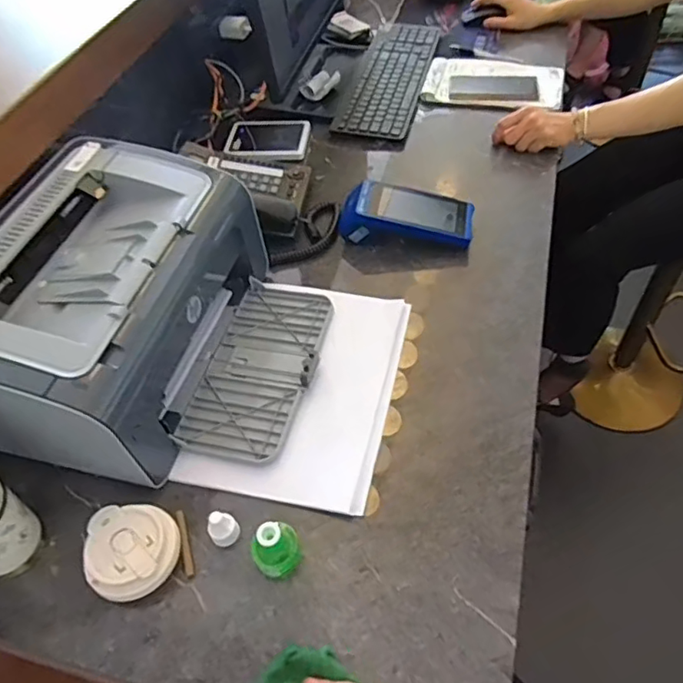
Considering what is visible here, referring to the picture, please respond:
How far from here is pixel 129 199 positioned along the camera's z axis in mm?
669

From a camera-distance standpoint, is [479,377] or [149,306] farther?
[479,377]

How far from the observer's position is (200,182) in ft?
2.210

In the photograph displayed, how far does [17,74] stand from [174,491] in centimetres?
78.3

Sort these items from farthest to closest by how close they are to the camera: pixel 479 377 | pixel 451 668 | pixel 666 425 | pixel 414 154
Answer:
pixel 666 425, pixel 414 154, pixel 479 377, pixel 451 668

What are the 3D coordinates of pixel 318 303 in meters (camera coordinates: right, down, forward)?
(-0.030, -0.050, 0.743)

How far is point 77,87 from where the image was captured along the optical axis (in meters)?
0.709

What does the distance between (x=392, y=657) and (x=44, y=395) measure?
378 millimetres

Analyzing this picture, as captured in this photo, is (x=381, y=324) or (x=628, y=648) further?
(x=628, y=648)

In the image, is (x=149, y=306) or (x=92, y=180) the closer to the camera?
(x=149, y=306)

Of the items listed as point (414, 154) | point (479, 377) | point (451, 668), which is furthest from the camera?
point (414, 154)

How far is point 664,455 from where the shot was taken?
158.5cm

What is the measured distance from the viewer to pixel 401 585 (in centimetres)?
53.6

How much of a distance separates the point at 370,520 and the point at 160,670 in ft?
0.752

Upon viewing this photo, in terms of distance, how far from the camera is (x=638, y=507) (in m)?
1.627

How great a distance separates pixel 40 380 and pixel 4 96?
0.682 meters

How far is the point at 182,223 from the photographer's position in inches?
24.98

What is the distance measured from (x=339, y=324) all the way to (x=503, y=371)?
0.207 meters

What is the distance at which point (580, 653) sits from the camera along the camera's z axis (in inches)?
64.76

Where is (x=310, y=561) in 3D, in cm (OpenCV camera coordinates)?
(-3.0, 21.3, 55.5)

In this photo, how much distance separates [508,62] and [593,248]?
48.1 centimetres

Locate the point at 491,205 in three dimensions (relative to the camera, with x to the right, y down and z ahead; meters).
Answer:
(0.244, -0.221, 0.929)

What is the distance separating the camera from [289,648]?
493 millimetres
